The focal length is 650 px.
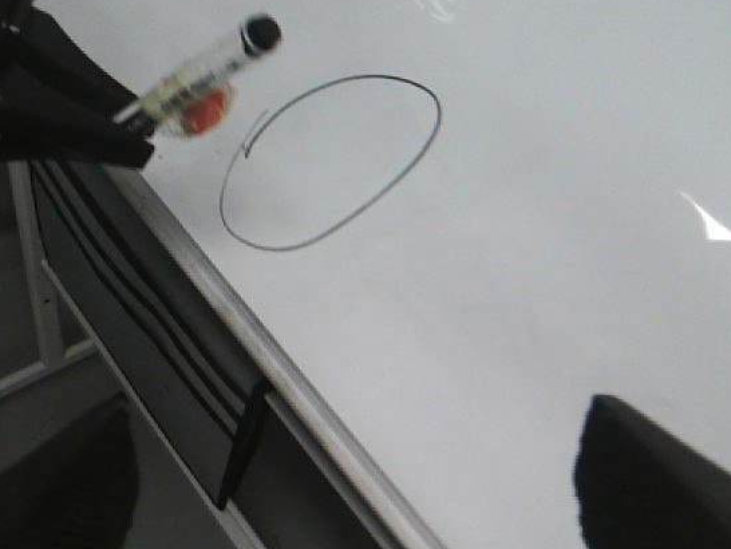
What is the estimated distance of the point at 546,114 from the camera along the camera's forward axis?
0.321 metres

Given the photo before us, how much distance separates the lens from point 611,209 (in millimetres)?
306

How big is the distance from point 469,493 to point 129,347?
1.601 ft

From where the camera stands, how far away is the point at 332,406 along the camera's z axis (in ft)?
1.266

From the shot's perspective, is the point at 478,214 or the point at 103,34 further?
the point at 103,34

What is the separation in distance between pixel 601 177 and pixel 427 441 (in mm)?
164

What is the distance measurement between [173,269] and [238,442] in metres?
0.164

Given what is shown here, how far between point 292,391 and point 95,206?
32.9 centimetres

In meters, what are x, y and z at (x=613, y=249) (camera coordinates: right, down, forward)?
(0.116, -0.012, 0.306)

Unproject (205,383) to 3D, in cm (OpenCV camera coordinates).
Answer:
(-14.1, 9.6, 57.9)

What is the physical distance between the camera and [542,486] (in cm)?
32.7

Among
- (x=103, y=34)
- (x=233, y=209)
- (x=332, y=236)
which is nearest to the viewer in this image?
(x=332, y=236)

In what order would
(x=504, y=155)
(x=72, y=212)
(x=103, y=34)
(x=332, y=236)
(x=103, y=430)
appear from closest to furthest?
(x=103, y=430)
(x=504, y=155)
(x=332, y=236)
(x=103, y=34)
(x=72, y=212)

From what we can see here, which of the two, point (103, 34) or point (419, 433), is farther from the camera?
point (103, 34)

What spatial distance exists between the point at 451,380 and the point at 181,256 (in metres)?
0.200

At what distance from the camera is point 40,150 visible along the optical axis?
29.9 centimetres

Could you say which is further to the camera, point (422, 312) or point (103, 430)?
point (422, 312)

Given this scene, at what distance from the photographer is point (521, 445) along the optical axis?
13.06 inches

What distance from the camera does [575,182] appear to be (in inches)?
12.39

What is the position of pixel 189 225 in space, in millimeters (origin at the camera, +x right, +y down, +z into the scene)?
(-117, -33, 437)

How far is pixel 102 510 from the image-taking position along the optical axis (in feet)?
0.326

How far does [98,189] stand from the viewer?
60.1cm

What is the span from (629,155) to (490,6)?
4.16 inches
